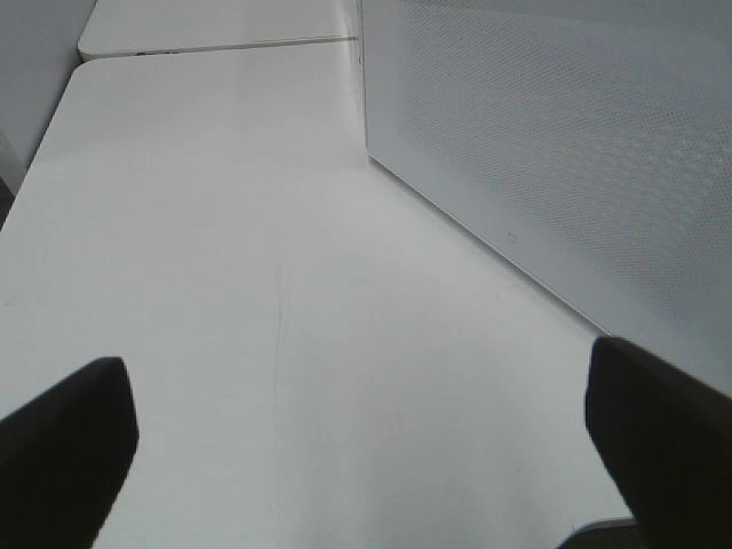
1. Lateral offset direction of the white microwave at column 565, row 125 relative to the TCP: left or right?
Right, I think.
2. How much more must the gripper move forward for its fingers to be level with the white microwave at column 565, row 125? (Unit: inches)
The white microwave at column 565, row 125: 9.5 in.
